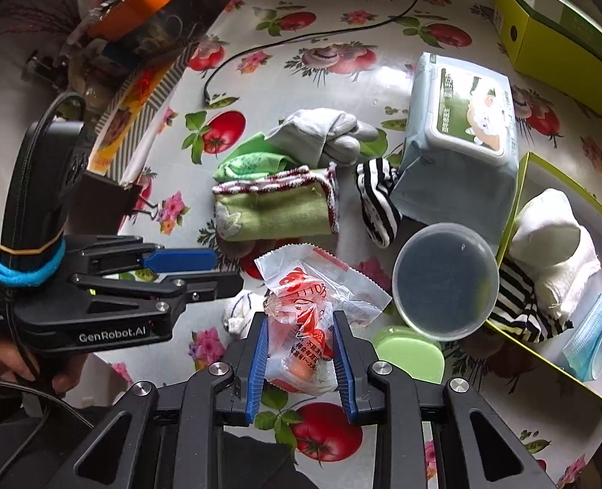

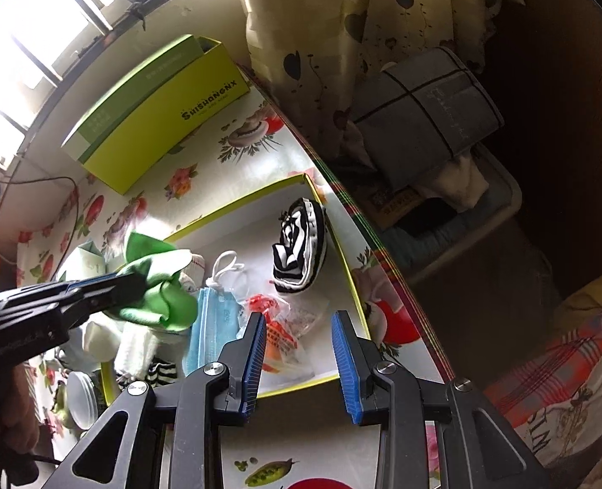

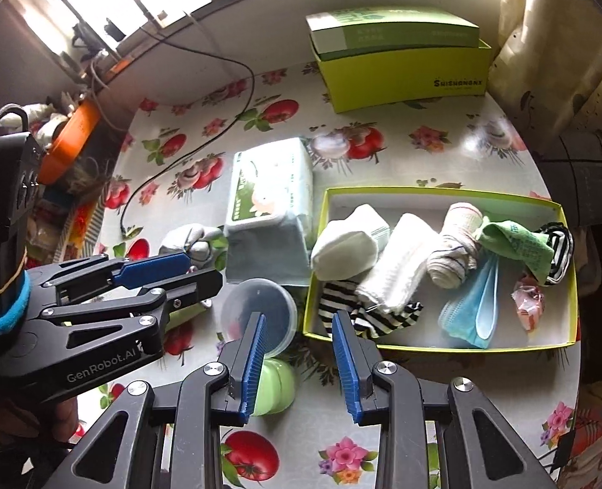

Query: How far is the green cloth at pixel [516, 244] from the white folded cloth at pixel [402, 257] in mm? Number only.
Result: 110
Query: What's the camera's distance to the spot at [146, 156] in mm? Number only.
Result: 482
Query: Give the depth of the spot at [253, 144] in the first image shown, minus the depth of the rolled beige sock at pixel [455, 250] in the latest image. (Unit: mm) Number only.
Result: 63
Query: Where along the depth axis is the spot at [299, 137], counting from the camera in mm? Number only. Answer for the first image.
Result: 207
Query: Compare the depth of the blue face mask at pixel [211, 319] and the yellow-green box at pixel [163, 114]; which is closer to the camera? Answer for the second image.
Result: blue face mask
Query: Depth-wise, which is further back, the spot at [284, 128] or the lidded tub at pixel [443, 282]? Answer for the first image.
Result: spot at [284, 128]
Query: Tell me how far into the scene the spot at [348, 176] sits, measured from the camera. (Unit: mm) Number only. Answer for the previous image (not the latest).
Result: 540
